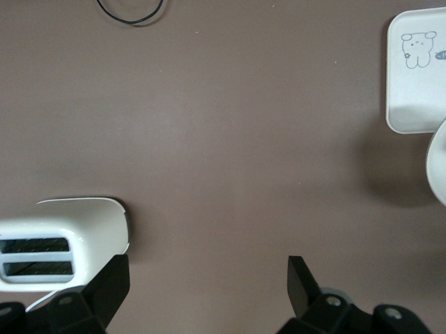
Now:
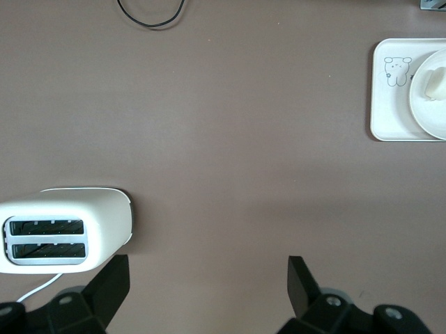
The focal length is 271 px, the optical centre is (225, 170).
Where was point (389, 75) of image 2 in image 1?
[408, 55]
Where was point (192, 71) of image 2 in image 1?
[181, 68]
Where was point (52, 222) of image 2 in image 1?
[43, 237]
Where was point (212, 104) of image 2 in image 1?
[204, 102]
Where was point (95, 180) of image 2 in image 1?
[89, 190]
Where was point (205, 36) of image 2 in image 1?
[192, 28]
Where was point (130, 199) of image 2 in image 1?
[125, 208]
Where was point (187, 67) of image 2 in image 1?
[174, 64]
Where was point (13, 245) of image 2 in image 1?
[4, 264]
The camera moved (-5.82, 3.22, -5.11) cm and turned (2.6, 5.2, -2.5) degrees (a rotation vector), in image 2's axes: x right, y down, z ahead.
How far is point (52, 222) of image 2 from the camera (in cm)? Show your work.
Same point in image 1: (43, 237)
Lens distortion: small
With the camera's turn undone = (43, 237) rotated by (-2.6, -5.2, 2.5) degrees = (-1, 246)
Disparity in x = -1 - 52 = -53 px
Pixels from centre = -1 - 225 = -226 px
Depth = (focal length · move right - pixels from centre · move ahead) / disparity = (271 · (-5.82) - (-226) · (-5.11)) / (-53) = (-1577.22 - 1154.86) / (-53) = -2732.08 / (-53) = 51.5 cm
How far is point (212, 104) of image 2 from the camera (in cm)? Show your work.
Same point in image 1: (204, 102)
Lens distortion: small
With the camera's turn undone = (204, 102) rotated by (-2.6, -5.2, 2.5) degrees = (182, 113)
Disparity in x = 182 - 212 = -30 px
Pixels from centre = 182 - 225 = -43 px
Depth = (focal length · move right - pixels from centre · move ahead) / disparity = (271 · (-5.82) - (-43) · (-5.11)) / (-30) = (-1577.22 - 219.73) / (-30) = -1796.95 / (-30) = 59.9 cm
